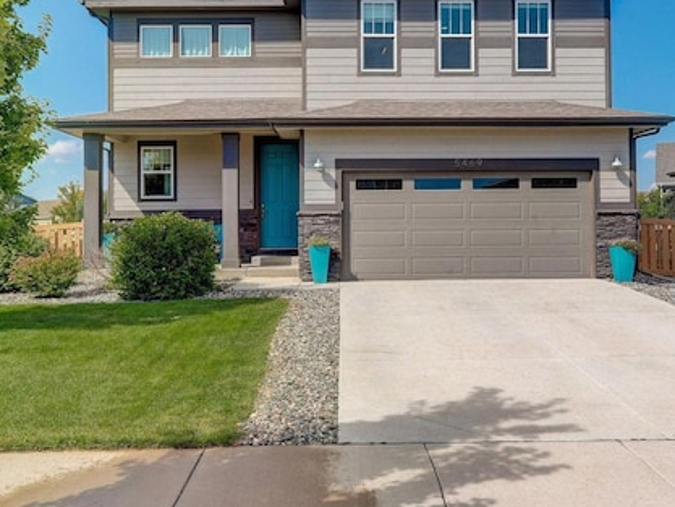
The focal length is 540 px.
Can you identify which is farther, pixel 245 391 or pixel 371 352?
pixel 371 352

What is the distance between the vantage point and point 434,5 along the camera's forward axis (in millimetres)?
12723

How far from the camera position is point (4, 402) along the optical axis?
5290 mm

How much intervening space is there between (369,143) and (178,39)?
263 inches

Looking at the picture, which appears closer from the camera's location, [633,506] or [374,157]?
[633,506]

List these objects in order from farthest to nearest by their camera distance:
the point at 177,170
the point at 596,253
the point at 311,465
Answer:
the point at 177,170 → the point at 596,253 → the point at 311,465

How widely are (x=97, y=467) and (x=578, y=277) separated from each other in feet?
34.2

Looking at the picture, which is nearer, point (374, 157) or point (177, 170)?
point (374, 157)

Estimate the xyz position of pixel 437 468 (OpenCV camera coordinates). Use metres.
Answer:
(0.72, 1.53, 3.88)

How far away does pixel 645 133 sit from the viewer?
11984 mm

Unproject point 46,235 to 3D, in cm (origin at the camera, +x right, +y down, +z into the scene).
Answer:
(-756, -48, 1427)

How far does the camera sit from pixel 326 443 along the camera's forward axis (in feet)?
14.5

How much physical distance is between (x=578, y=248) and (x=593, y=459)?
8581 mm

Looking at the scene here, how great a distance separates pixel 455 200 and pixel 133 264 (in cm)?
670

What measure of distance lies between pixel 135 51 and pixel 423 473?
14.3 metres

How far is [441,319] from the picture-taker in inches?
330

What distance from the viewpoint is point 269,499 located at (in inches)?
138

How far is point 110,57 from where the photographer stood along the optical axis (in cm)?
1466

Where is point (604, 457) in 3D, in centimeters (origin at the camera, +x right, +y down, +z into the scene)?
(199, 151, 400)

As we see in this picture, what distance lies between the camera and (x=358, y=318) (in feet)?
28.0

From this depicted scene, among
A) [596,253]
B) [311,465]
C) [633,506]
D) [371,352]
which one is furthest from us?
[596,253]

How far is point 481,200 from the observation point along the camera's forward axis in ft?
38.5

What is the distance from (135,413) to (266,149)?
10.3 meters
